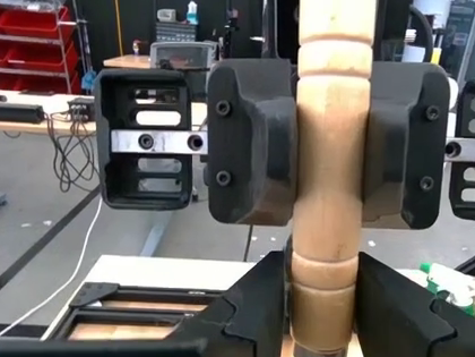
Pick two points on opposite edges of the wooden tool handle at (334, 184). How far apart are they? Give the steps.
Real size ≈ 1.5 cm
Opposite edges: (299, 183), (361, 185)
Apparent size = √((361 − 299)² + (185 − 183)²) = 62 px
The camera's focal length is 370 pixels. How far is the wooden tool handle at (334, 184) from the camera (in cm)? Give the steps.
Depth = focal length × real size ÷ apparent size = 370 × 1.5 ÷ 62 = 9.0 cm
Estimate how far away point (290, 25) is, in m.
0.151
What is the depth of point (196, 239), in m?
2.377
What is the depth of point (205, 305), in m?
0.632
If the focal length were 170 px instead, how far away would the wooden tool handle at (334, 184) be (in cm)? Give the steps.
Depth = focal length × real size ÷ apparent size = 170 × 1.5 ÷ 62 = 4.1 cm
